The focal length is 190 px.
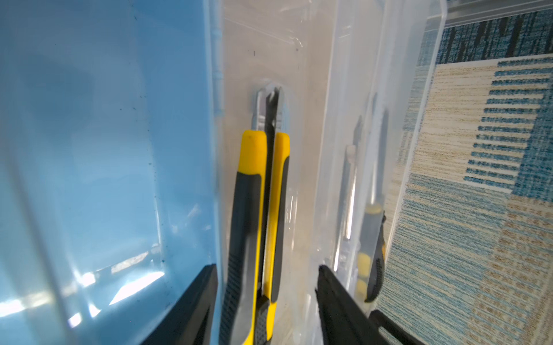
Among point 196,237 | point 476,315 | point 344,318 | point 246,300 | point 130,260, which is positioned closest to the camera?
point 344,318

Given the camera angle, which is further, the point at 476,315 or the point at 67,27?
the point at 476,315

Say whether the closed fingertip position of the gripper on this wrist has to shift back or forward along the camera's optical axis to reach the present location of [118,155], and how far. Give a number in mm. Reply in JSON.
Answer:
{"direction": "forward", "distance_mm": 28}

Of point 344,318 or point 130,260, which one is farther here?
point 130,260

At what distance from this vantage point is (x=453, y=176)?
1.252 feet

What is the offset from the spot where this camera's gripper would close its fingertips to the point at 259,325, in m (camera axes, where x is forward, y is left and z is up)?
(0.013, 0.003, -0.032)

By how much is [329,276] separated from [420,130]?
47.1 cm

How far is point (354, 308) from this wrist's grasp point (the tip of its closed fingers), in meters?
0.04

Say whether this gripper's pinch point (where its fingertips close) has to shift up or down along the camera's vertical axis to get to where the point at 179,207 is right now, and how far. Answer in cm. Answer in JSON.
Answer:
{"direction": "up", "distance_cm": 2.0}

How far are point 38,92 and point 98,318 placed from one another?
0.450ft

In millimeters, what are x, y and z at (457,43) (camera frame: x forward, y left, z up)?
(376, -374, 224)

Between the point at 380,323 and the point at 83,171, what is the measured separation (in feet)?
0.93

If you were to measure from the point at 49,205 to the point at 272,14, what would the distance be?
0.22 metres

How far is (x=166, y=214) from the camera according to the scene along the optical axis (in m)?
0.15

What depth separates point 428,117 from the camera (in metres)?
0.41

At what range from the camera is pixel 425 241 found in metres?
0.41

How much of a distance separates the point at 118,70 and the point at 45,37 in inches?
1.16

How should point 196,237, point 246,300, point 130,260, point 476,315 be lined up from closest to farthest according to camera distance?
point 246,300, point 130,260, point 196,237, point 476,315

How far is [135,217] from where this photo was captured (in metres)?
0.14

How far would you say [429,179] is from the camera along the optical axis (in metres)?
0.41

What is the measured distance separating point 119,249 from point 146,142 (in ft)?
0.24

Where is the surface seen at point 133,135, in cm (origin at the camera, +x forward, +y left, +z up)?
(12.6, 8.6, 1.9)

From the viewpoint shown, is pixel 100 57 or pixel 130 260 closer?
pixel 100 57

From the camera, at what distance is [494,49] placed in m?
0.34

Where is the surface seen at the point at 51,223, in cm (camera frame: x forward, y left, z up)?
(10.6, 11.8, -3.0)

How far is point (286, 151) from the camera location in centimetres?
10.3

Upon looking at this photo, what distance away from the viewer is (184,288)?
17.9 cm
